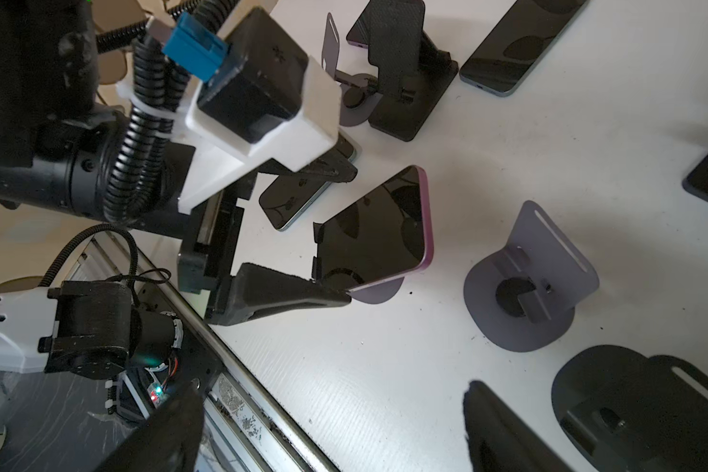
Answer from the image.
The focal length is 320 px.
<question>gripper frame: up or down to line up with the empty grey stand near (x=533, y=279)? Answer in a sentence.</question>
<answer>To aim directly at the empty grey stand near (x=533, y=279), the end effector must shift, in its own frame, down.</answer>
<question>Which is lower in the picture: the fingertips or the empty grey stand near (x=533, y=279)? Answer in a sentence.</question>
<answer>The fingertips are lower in the picture.</answer>
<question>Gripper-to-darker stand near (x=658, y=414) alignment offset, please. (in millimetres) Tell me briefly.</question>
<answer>177 mm to the right and 80 mm down, roughly.</answer>
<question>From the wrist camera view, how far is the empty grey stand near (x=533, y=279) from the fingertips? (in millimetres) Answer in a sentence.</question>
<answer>Distance is 216 mm.</answer>
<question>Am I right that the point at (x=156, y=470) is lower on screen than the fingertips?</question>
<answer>Yes.</answer>
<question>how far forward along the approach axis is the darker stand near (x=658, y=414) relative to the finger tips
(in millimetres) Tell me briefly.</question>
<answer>About 51 mm along the axis.</answer>
